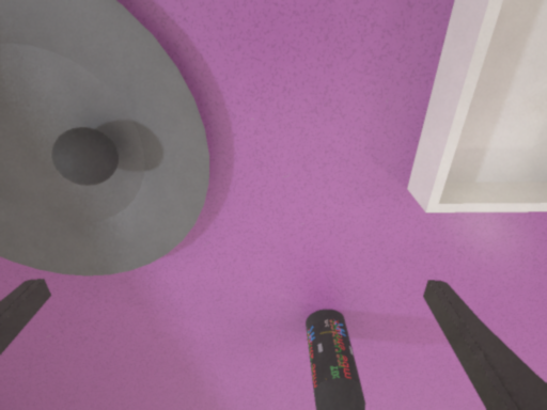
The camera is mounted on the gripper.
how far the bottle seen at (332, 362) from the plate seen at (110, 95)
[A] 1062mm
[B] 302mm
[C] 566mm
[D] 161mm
[B] 302mm
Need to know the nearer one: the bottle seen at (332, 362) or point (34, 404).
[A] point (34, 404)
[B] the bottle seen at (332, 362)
[B] the bottle seen at (332, 362)
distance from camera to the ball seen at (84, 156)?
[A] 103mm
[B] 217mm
[B] 217mm
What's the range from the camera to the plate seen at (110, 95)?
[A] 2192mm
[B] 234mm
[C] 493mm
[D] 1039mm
[B] 234mm
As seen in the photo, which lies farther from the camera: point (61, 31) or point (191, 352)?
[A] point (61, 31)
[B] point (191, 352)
[B] point (191, 352)
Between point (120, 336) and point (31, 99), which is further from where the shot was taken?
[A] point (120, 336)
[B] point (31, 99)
[A] point (120, 336)
